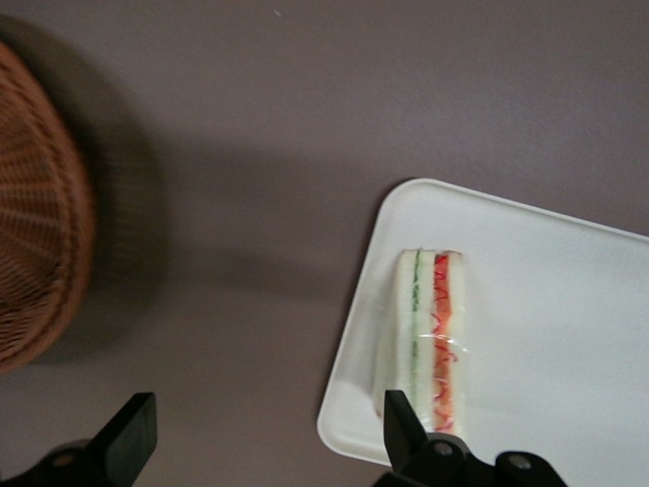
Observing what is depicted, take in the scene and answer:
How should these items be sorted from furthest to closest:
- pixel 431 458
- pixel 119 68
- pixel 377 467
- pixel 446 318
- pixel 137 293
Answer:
pixel 377 467 → pixel 137 293 → pixel 119 68 → pixel 446 318 → pixel 431 458

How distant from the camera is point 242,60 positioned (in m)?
0.289

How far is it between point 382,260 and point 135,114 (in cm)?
22.6

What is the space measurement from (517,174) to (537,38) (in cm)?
9.4

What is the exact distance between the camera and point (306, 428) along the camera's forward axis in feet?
1.231

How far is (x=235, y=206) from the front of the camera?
320mm

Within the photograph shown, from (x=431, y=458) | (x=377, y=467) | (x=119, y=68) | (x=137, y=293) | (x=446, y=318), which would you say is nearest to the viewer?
(x=431, y=458)

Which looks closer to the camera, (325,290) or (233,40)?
(233,40)

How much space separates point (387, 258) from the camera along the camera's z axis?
32.0 cm

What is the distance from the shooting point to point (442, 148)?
11.74 inches

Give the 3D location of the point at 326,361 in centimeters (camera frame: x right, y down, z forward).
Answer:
(-0.1, 10.2, 35.4)

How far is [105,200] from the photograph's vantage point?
12.73 inches

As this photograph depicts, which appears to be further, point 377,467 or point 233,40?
point 377,467

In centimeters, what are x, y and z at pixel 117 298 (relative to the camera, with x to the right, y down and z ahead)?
(-18.7, 4.5, 34.8)

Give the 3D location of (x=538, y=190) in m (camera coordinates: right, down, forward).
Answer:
(0.163, -0.045, 0.302)

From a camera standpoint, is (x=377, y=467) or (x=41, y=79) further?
(x=377, y=467)

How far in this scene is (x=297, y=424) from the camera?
375 millimetres

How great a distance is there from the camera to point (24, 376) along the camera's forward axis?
0.376 metres

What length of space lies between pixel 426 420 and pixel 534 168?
0.659ft

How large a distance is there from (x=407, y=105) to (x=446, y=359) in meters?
0.184

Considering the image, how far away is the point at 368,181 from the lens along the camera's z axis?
308 millimetres

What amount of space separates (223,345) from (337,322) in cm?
10.6

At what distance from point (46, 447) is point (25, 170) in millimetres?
284
